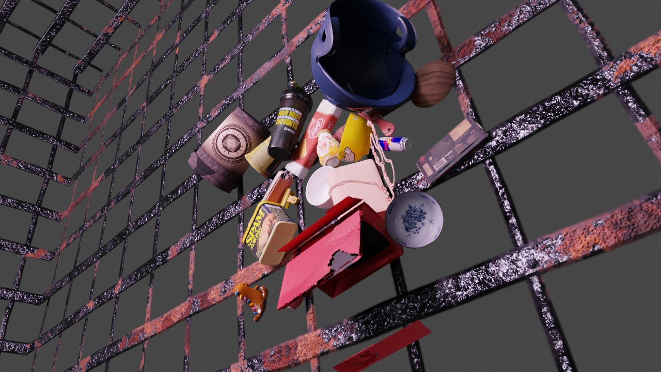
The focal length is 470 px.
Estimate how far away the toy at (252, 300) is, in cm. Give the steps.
Opposite edges: (256, 285), (256, 321)
Actual size ≈ 9.1 cm
Size in the image = 321 - 285 = 36 px
Depth = focal length · actual size / size in the image = 470 · 9.1 / 36 = 118.8 cm
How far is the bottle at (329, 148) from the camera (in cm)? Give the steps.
Opposite edges: (327, 129), (329, 166)
Actual size ≈ 9.4 cm
Size in the image = √((329 - 327)² + (166 - 129)²) = 37 px
Depth = focal length · actual size / size in the image = 470 · 9.4 / 37 = 119.4 cm
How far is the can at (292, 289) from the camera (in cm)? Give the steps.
Opposite edges: (288, 264), (278, 309)
Actual size ≈ 10.9 cm
Size in the image = √((288 - 278)² + (309 - 264)²) = 46 px
Depth = focal length · actual size / size in the image = 470 · 10.9 / 46 = 111.4 cm
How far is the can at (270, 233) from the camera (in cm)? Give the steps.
Opposite edges: (282, 207), (256, 258)
Actual size ≈ 14.8 cm
Size in the image = √((282 - 256)² + (258 - 207)²) = 57 px
Depth = focal length · actual size / size in the image = 470 · 14.8 / 57 = 122.0 cm
